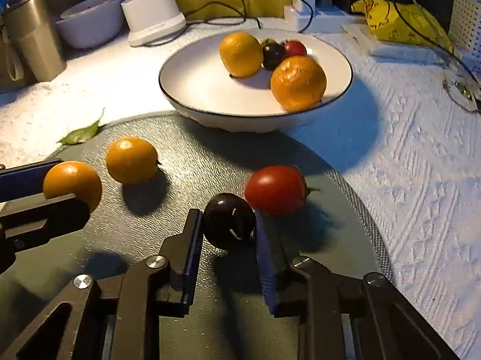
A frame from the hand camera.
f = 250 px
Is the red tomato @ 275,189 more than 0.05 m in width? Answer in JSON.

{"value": false}

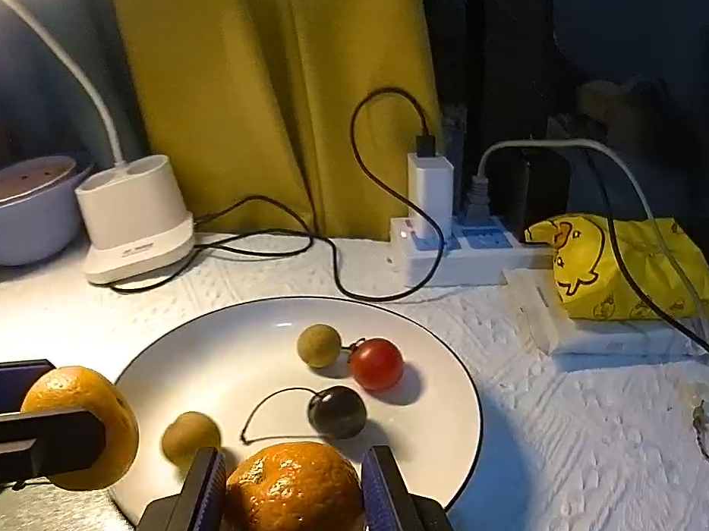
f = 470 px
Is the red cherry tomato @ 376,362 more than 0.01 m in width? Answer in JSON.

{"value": true}

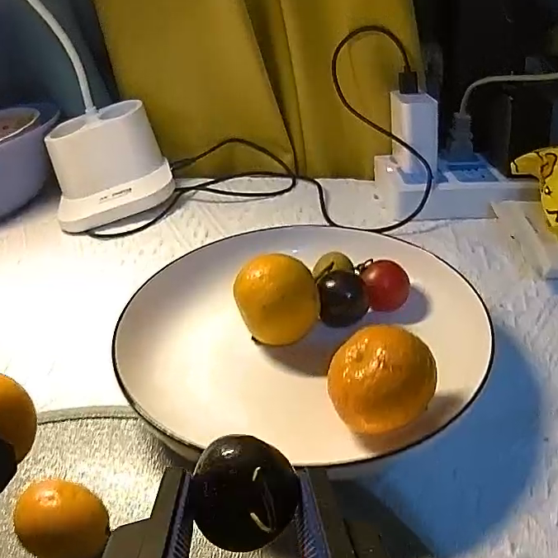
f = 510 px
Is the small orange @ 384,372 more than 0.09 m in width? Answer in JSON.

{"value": false}

